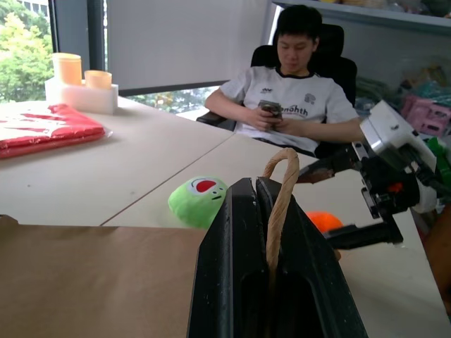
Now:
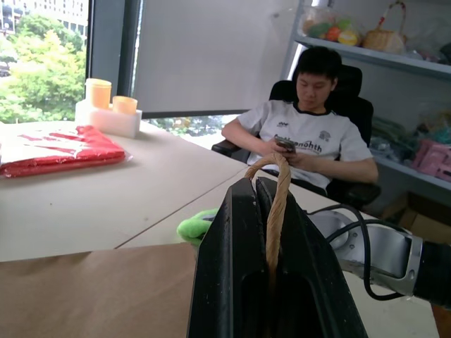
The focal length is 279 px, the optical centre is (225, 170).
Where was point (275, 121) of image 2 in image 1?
[258, 88]
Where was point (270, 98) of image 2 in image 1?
[252, 65]
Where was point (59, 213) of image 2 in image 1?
[38, 194]
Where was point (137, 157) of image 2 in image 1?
[117, 132]
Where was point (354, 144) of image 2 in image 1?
[340, 105]
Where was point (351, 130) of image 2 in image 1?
[336, 91]
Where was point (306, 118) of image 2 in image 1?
[289, 82]
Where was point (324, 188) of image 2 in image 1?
[312, 151]
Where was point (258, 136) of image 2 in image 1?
[243, 105]
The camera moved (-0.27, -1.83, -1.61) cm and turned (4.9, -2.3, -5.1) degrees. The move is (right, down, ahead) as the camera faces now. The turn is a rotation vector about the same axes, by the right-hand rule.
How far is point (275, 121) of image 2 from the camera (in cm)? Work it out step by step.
Same point in image 1: (258, 88)
Lens distortion: small
With the camera's turn undone = (258, 88) rotated by (-4.9, 2.3, 5.1) degrees = (275, 117)
Parallax in y = 117 − 121 = -4 px, too small to triangulate
Estimated depth ≈ 122.6 cm
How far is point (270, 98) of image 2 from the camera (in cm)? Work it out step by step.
Same point in image 1: (252, 65)
Lens distortion: small
With the camera's turn undone = (252, 65) rotated by (-4.9, 2.3, 5.1) degrees = (270, 94)
Parallax in y = 94 − 98 = -4 px, too small to triangulate
Estimated depth ≈ 137.2 cm
